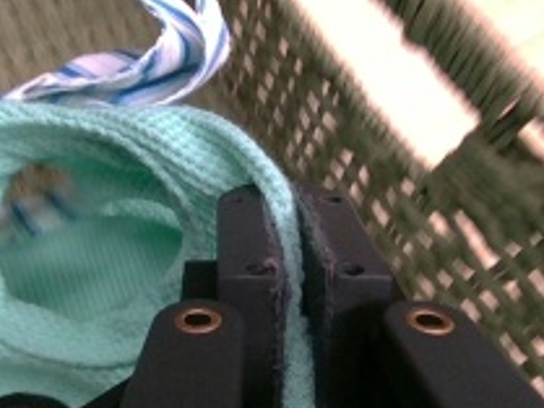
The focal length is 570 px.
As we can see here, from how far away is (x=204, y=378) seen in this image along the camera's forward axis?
0.061 m

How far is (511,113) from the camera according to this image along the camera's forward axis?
13.0 centimetres

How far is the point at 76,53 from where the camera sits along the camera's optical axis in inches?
9.17

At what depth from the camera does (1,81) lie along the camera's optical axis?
0.716 feet

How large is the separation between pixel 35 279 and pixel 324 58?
0.367 feet

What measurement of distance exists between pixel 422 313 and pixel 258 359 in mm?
23

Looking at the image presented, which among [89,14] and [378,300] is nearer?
[378,300]

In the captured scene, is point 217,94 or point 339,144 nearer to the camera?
point 339,144

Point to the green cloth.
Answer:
(290, 206)

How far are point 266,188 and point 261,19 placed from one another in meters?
0.109

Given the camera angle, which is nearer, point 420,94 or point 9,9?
point 9,9

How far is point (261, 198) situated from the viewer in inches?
4.12

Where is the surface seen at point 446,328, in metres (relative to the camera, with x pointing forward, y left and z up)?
(0.073, -0.022, -0.016)

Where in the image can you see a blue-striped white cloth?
(173, 45)

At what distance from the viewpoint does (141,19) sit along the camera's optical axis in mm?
249

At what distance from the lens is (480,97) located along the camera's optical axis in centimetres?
13.4

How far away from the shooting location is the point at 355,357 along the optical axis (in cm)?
8.0

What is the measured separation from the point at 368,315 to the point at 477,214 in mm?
86

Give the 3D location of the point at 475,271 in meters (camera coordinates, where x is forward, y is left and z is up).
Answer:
(0.165, -0.057, -0.019)
